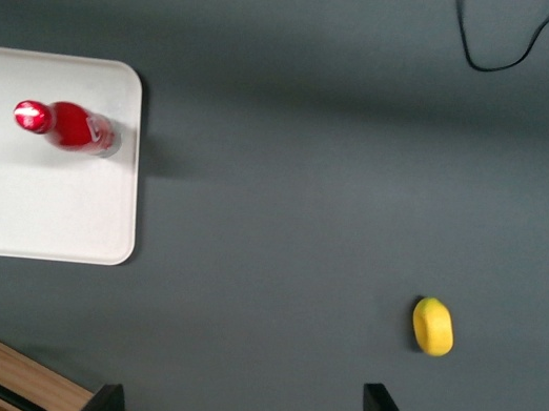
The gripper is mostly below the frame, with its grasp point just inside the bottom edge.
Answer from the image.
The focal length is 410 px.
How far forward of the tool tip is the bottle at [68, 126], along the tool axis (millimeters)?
270
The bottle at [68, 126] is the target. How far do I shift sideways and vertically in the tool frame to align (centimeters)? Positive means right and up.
[-18.9, 14.7]
